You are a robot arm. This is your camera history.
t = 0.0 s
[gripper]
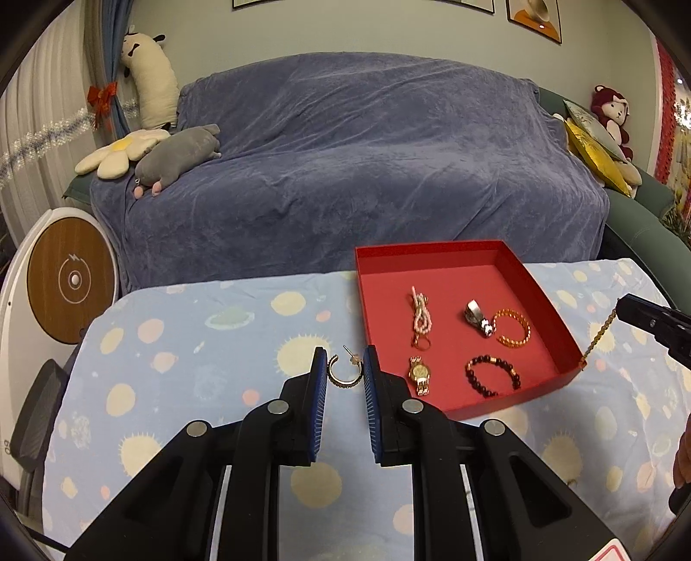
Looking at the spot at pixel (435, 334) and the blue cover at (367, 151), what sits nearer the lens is the spot at pixel (435, 334).
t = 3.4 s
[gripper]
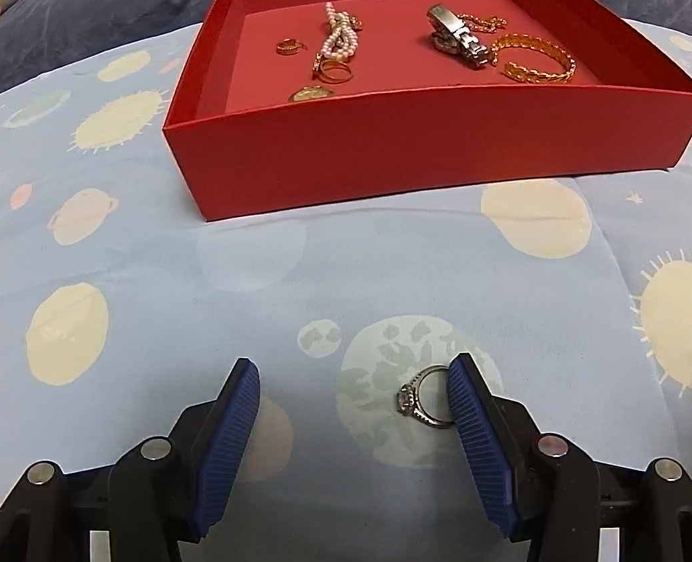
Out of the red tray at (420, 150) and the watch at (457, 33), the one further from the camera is the watch.
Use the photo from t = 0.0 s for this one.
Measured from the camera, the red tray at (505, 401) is 20.9 centimeters away.
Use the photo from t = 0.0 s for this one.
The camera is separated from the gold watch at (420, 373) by 25.7 centimeters.
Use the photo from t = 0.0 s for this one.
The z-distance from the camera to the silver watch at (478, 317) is 30.0 centimeters.
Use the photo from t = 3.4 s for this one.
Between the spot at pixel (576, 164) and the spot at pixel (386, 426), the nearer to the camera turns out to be the spot at pixel (386, 426).
